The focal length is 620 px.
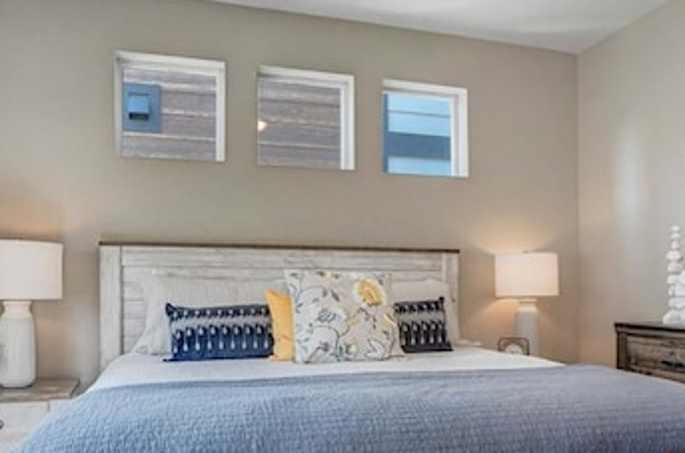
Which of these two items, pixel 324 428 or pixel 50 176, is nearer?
pixel 324 428

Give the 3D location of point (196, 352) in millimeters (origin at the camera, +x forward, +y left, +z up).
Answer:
(2622, 624, -547)

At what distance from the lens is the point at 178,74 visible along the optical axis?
11.6 feet

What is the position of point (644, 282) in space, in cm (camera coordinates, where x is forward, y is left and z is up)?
(346, -172, -33)

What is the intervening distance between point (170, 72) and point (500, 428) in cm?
281

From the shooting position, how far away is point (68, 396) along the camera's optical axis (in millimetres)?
2661

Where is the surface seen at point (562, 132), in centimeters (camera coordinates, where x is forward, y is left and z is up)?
(410, -145, 60)

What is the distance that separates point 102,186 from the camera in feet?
10.7

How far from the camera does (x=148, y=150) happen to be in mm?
3449

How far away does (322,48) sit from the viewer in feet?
12.0

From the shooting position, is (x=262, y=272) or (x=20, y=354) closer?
(x=20, y=354)

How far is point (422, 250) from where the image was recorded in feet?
11.9

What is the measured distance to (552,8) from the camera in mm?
3553

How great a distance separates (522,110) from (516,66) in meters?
0.28

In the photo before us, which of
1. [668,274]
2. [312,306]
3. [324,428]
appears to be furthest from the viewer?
[668,274]

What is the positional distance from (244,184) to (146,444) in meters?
2.33

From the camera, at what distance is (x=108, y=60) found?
333 centimetres

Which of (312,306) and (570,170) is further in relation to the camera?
(570,170)

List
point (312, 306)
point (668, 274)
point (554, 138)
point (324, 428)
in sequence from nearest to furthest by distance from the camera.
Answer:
point (324, 428) < point (312, 306) < point (668, 274) < point (554, 138)

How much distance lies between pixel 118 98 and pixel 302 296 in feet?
5.20

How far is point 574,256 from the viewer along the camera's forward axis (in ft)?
13.2

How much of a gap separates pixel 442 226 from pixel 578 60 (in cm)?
152

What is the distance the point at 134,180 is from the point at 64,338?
88 centimetres
